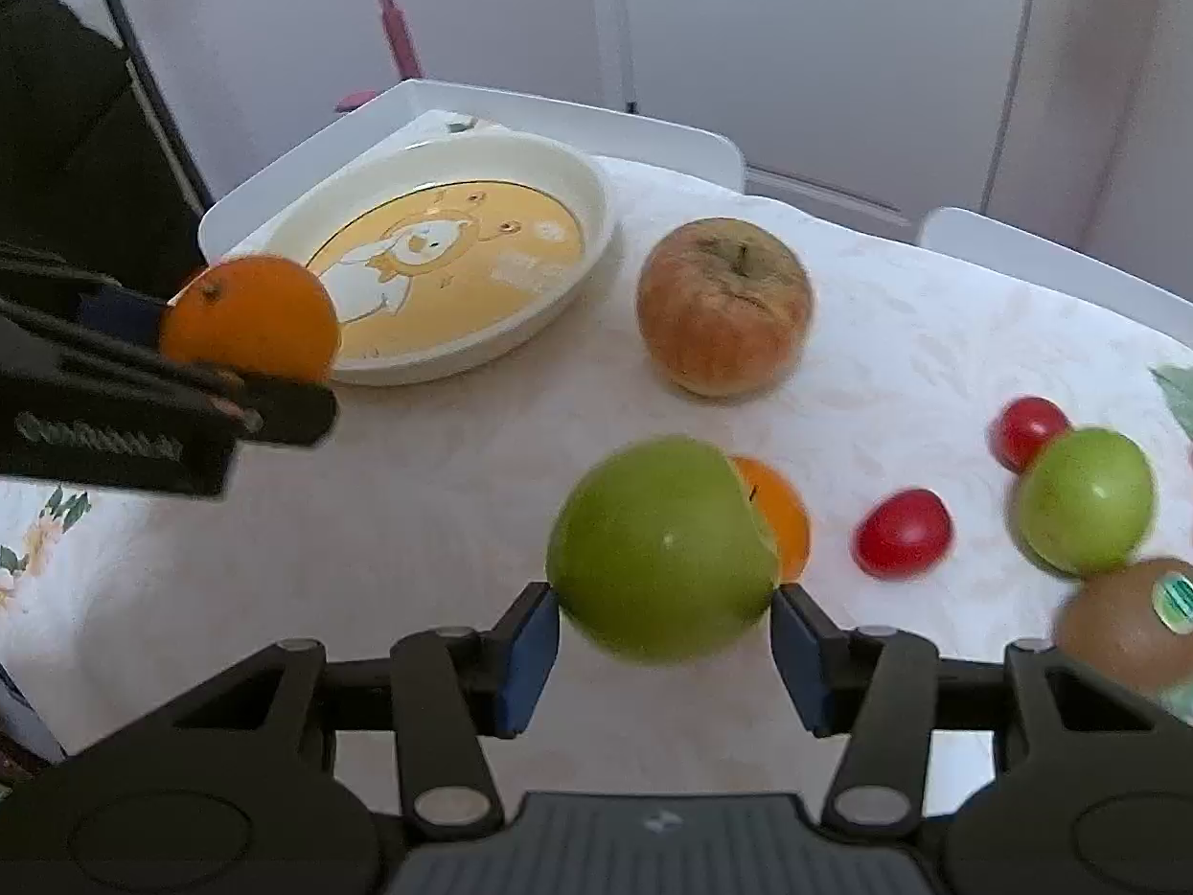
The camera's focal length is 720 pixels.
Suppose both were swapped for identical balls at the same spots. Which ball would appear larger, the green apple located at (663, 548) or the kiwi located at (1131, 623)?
the green apple
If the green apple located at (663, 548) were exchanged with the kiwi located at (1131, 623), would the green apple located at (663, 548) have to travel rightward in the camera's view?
yes
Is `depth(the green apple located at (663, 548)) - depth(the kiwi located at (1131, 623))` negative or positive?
negative
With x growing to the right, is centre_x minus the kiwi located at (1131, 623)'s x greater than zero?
no
